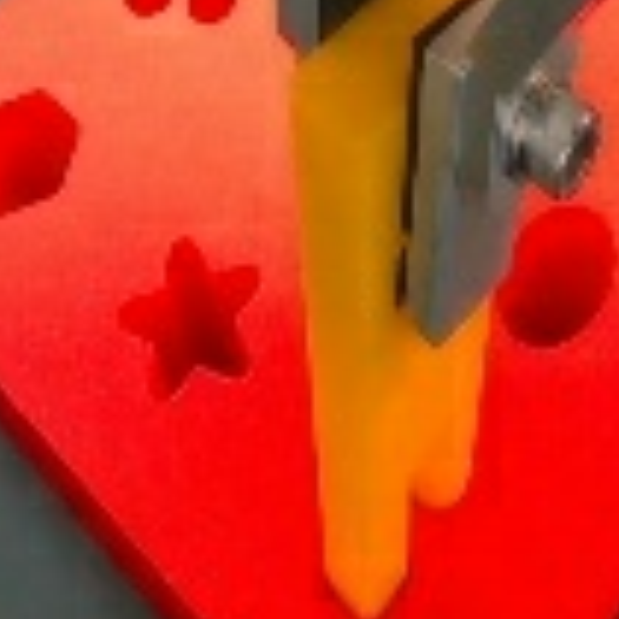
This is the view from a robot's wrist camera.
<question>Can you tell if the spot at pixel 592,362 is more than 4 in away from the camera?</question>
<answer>Yes.</answer>
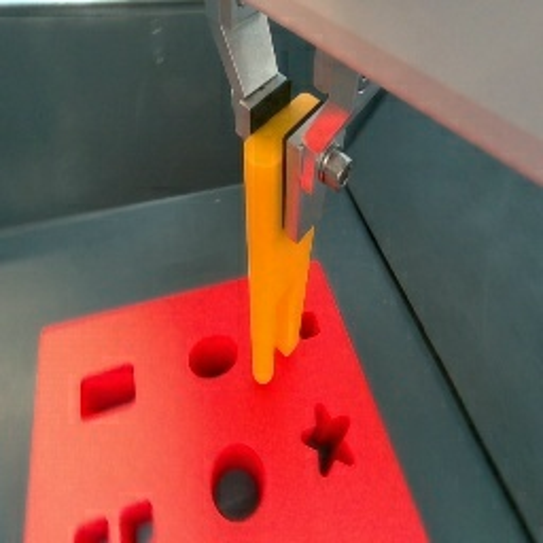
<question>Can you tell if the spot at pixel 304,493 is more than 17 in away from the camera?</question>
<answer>No.</answer>
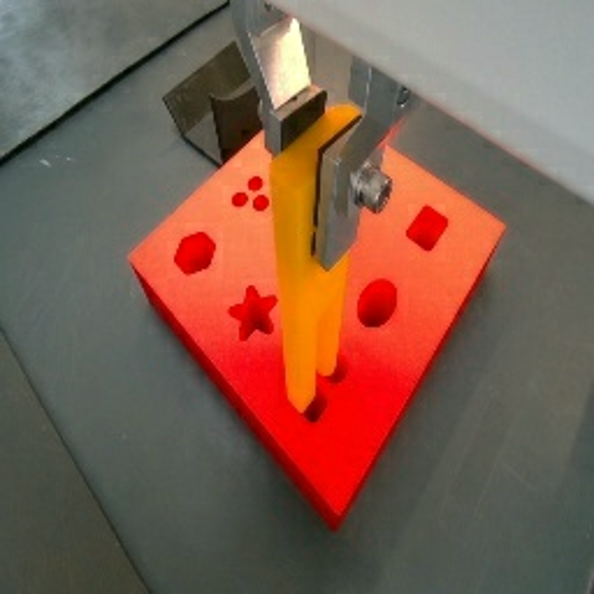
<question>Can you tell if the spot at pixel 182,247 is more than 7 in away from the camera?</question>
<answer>Yes.</answer>
